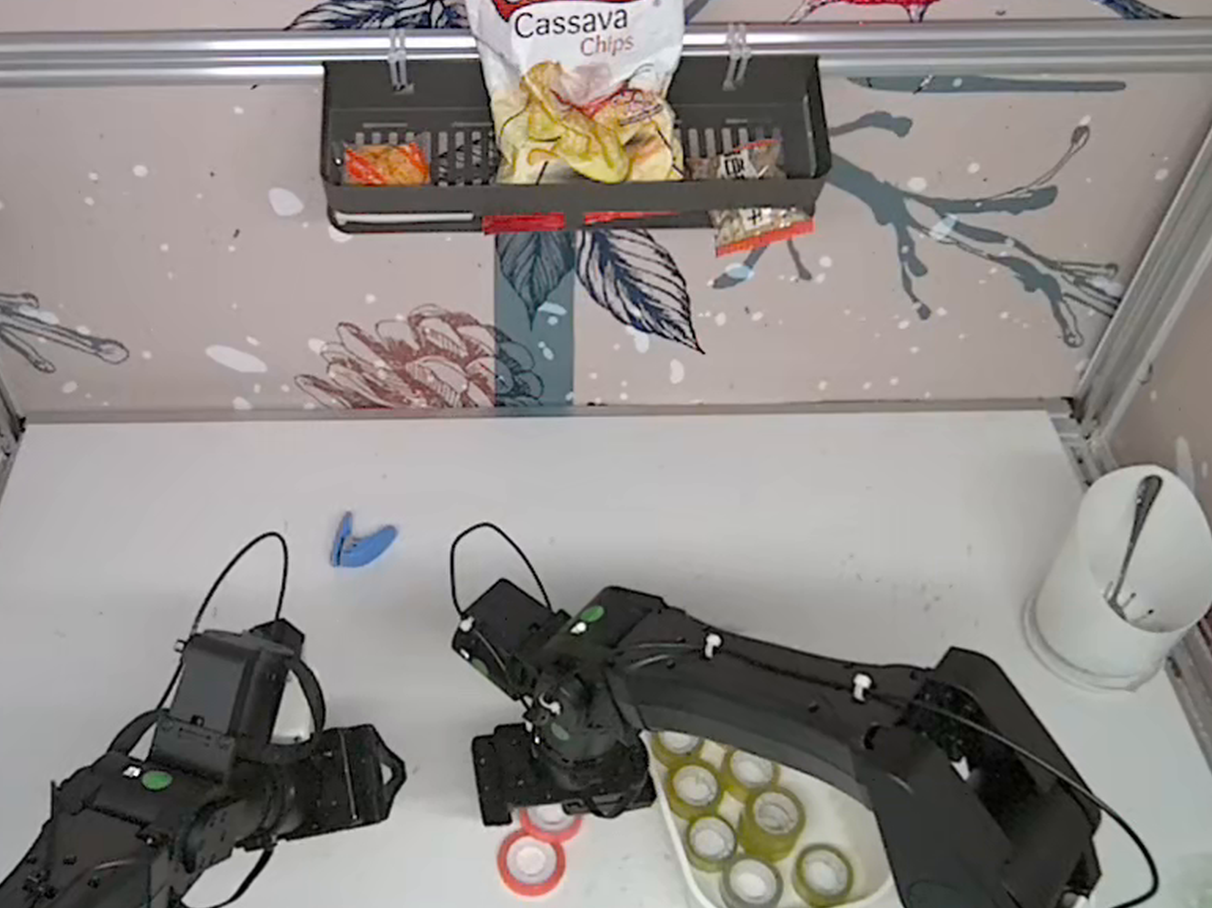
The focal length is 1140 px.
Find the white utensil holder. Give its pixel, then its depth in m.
(1137, 570), 0.968 m
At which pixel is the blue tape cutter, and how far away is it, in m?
(351, 549), 1.094 m
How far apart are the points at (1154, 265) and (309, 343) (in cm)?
85.2
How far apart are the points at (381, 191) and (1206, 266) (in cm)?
78.8
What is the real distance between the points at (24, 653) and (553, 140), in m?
0.657
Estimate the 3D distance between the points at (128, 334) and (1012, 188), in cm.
89.4
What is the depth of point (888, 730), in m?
0.545
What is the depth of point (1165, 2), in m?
0.947
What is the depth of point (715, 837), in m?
0.910
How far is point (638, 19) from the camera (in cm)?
84.2
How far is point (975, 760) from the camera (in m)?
0.586
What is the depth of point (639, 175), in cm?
89.5
